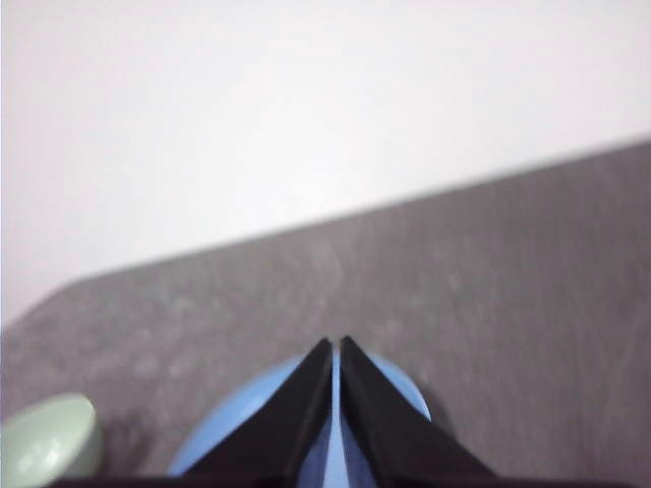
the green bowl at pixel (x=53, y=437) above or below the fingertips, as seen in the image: below
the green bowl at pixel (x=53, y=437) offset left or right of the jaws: 26.7 cm to the left
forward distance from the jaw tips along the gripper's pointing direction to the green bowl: 23.7 cm
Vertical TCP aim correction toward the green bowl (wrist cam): down
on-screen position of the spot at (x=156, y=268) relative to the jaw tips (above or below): above
